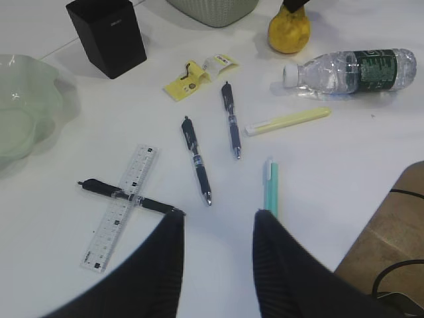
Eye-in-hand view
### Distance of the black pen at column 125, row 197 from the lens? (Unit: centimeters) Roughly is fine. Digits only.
40

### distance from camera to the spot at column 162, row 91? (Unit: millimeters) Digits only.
518

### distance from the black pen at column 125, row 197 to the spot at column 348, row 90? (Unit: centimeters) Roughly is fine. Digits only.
34

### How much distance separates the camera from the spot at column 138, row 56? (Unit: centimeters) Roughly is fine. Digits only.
55

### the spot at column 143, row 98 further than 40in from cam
No

